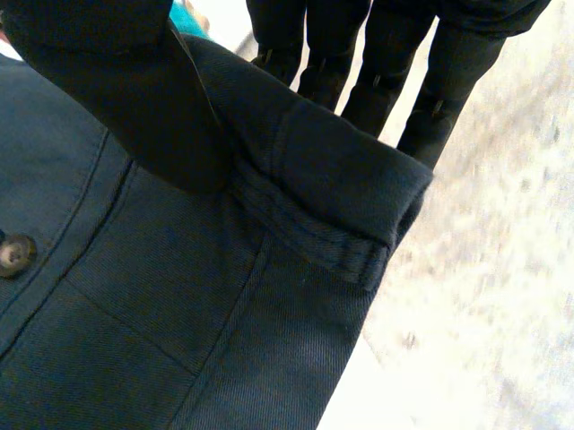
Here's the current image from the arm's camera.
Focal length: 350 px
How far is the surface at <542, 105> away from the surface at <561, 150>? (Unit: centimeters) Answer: 7.1 centimeters.
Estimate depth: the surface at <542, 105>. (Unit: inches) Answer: 19.3 inches.
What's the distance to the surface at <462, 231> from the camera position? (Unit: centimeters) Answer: 55.1 centimeters.
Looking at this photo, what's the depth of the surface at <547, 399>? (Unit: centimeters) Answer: 46.2 centimeters.
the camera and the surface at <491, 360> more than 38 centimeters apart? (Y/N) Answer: Y.
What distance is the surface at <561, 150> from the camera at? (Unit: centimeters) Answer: 47.2 centimeters.
